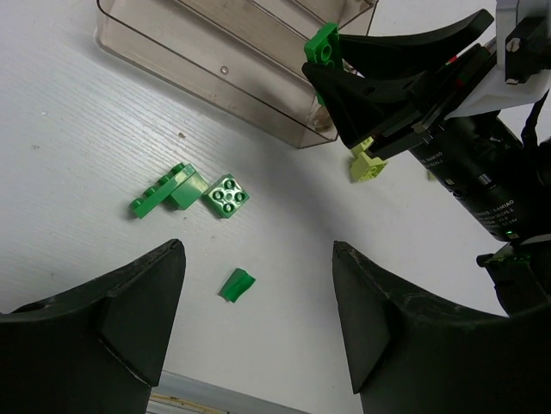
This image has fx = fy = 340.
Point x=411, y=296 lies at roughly 0.085 m from the camera.
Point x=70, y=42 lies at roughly 0.283 m from the camera.
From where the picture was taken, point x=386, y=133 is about 0.232 m away.
